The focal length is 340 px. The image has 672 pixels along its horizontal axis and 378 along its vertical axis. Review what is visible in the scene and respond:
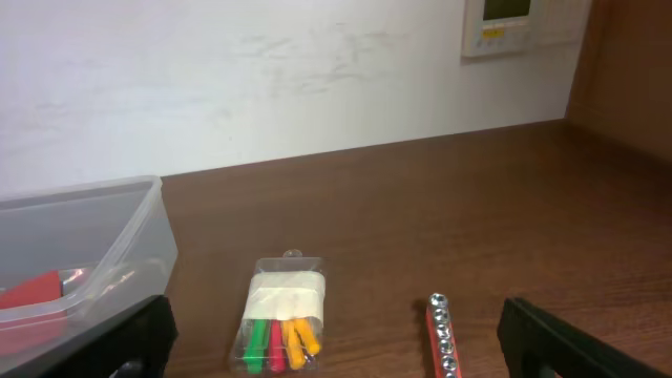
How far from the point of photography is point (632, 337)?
0.267 metres

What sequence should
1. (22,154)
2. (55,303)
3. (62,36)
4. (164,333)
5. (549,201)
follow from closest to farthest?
(164,333) < (55,303) < (549,201) < (62,36) < (22,154)

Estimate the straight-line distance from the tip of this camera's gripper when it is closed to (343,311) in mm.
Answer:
234

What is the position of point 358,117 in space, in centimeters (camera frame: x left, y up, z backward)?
(-4.6, 12.7, -61.4)

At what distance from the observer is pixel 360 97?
59.7 cm

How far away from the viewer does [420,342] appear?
0.280 metres

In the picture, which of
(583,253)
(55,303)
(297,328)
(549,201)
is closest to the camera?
(55,303)

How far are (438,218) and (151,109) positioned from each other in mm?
476

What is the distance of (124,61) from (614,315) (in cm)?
67.2

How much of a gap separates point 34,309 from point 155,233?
0.421 feet

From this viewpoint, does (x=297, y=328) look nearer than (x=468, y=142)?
Yes

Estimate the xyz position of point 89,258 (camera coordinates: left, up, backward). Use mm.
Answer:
(288, -84, -400)

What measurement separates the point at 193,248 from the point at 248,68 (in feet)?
0.976

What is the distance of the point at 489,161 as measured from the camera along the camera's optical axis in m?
0.550

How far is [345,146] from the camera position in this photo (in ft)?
2.093

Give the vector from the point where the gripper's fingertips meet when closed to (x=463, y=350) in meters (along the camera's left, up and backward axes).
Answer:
(-0.104, -0.095, -0.175)

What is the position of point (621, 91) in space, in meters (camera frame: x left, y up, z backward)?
(-0.488, 0.162, -0.571)

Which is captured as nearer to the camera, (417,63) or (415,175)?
(415,175)

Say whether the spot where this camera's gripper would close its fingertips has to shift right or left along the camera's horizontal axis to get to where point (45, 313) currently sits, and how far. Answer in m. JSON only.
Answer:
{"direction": "left", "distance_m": 0.177}

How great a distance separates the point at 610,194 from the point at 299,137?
468mm

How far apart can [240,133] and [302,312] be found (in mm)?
396

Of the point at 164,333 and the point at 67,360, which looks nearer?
the point at 67,360

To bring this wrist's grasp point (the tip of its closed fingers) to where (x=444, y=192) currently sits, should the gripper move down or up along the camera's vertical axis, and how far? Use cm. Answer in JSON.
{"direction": "up", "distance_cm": 2.8}

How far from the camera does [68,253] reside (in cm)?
39.4

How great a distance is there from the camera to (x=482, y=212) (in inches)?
16.94

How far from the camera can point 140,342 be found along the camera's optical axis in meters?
0.080

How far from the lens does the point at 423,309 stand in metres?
0.308
